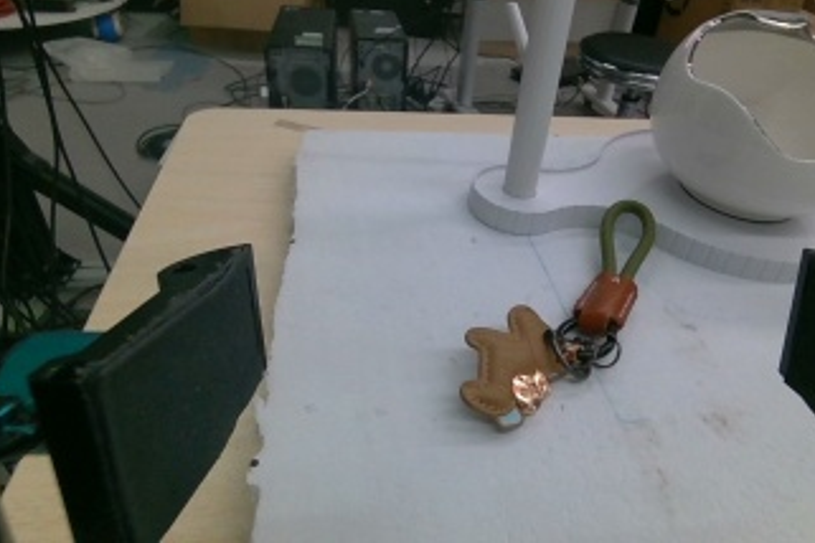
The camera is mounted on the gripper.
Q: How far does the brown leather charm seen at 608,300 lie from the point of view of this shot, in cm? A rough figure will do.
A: Approximately 26cm.
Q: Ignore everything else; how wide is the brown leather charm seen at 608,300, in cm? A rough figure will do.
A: Probably around 2cm.
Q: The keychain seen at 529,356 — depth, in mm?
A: Depth: 224mm.
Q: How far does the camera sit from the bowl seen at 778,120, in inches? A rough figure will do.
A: The camera is 15in from the bowl seen at 778,120.
